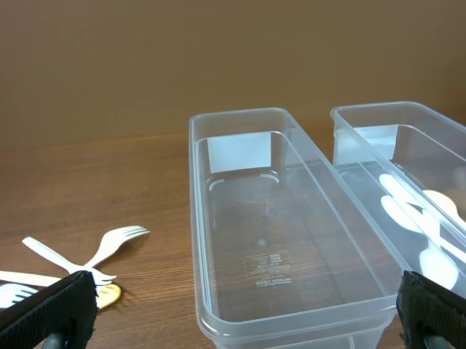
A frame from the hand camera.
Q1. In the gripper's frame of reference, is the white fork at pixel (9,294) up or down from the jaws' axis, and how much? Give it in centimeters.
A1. down by 15.4

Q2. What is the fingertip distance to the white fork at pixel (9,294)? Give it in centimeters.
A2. 30.4

